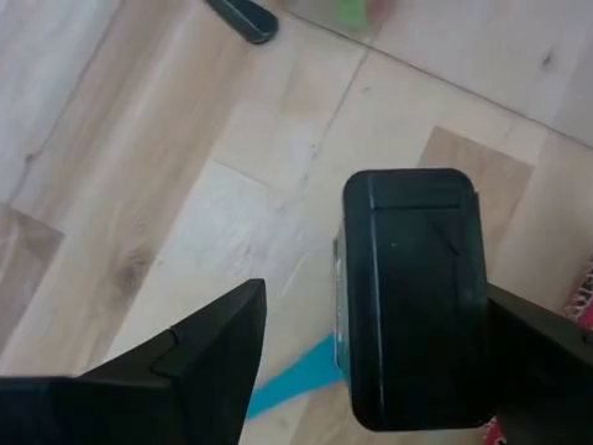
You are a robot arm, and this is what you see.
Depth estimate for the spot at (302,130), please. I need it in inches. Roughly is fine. 7 in
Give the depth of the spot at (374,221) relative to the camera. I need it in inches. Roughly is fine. 3 in
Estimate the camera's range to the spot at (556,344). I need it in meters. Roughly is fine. 0.06 m
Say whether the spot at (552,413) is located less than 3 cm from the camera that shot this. No
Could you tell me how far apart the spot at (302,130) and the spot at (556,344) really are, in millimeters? 140 mm
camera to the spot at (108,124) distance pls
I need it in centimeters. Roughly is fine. 20 cm
